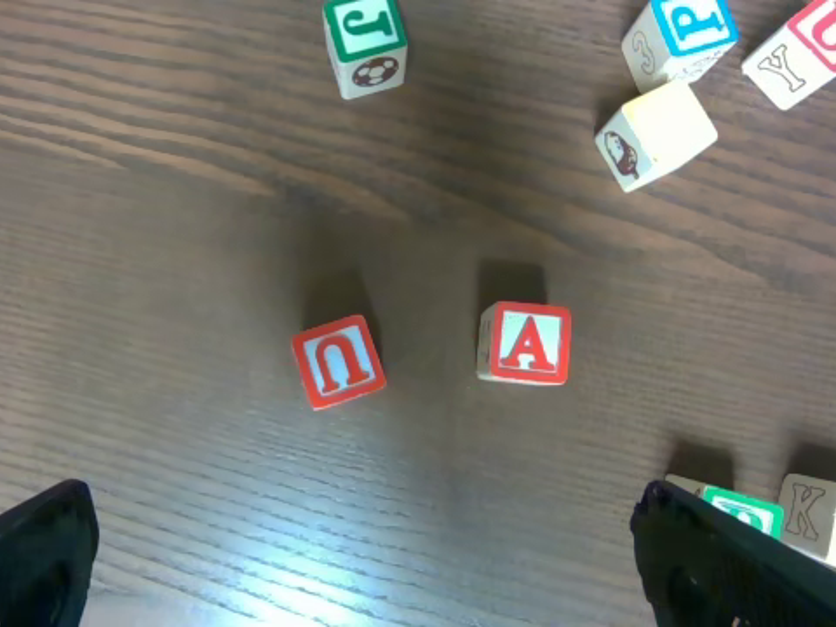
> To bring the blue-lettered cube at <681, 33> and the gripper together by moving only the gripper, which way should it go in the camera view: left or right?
right
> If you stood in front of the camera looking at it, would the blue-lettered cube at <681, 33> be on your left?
yes
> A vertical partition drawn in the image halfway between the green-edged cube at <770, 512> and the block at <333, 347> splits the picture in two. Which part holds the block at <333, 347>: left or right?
left
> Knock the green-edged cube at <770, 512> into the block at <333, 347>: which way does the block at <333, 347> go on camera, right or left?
left
